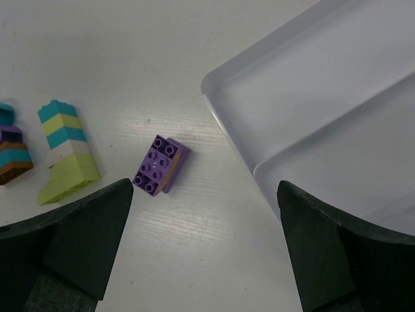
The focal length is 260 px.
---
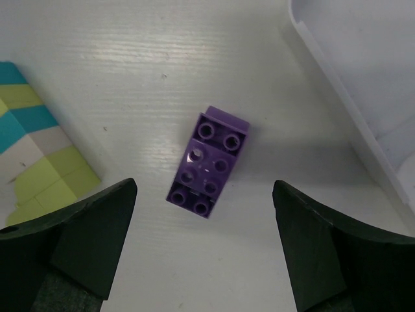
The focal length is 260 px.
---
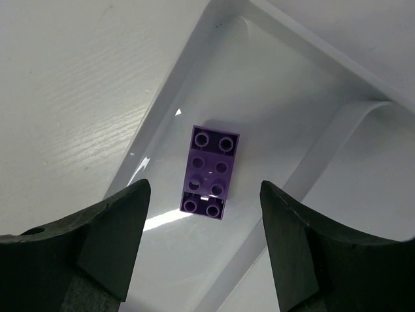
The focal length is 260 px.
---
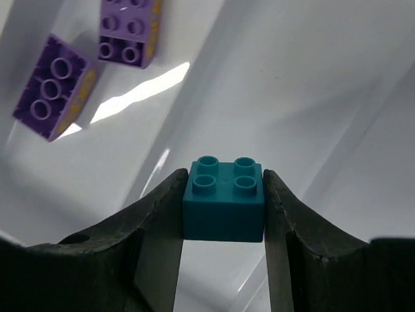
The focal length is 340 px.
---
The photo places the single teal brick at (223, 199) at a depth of 130 mm.
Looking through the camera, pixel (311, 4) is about 193 mm away.
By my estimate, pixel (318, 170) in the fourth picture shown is 218 mm from the camera.
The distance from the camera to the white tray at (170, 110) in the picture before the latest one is 184 mm.
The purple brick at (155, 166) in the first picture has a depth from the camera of 284 mm.
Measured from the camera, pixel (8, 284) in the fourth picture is 42 mm away.
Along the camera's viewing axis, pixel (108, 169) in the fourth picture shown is 252 mm out.
